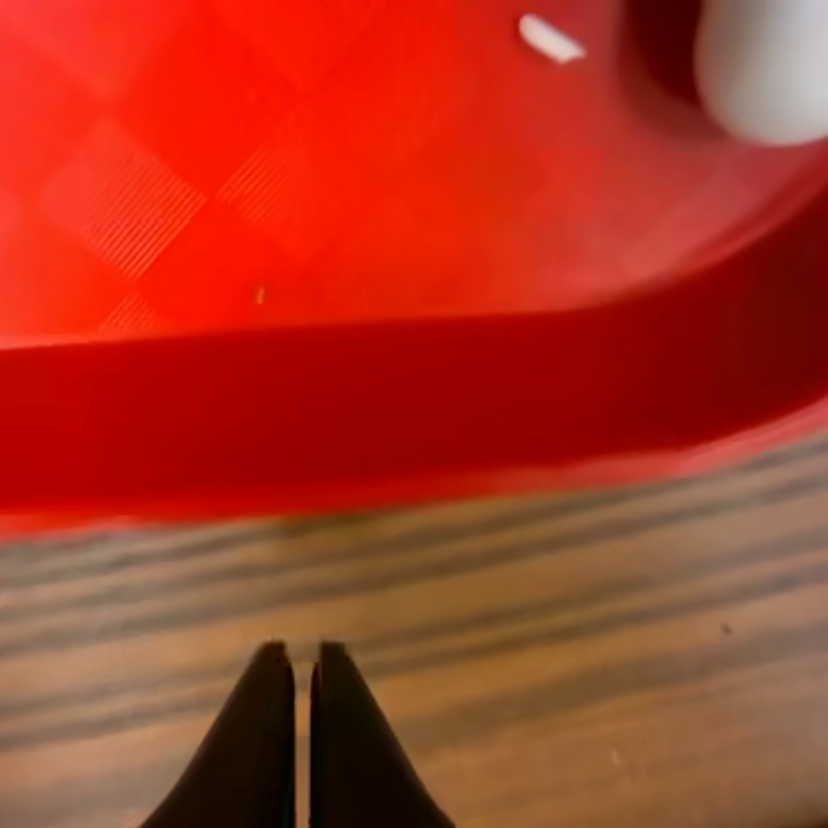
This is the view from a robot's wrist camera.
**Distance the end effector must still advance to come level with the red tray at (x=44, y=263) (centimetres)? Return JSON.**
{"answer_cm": 0.6}

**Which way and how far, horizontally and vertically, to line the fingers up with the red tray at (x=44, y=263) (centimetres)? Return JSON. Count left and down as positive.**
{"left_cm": 2.7, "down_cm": -5.2}

